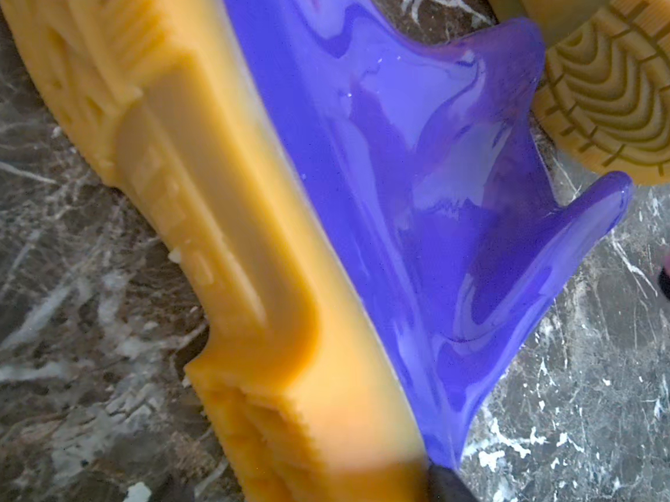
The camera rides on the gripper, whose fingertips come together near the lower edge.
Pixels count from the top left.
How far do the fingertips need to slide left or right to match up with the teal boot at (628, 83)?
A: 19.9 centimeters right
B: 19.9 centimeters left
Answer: A
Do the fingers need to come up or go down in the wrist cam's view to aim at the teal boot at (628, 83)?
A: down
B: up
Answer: B
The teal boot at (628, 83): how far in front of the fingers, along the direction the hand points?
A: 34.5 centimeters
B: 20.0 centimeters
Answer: B
